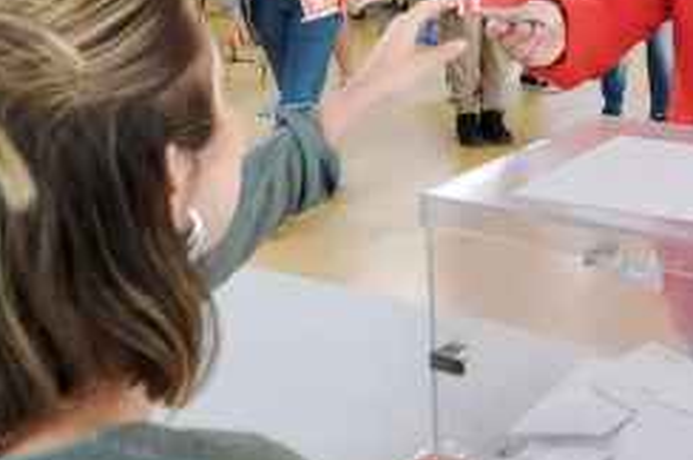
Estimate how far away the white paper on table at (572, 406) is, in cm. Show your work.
Opposite edges: (511, 436), (601, 381)
True span ≈ 9.2 cm
Apparent span = sqrt((601 - 511)^2 + (436 - 381)^2) = 105 px
Focal length ≈ 1270 px
Depth = focal length * true span / apparent span = 1270 * 9.2 / 105 = 111.3 cm
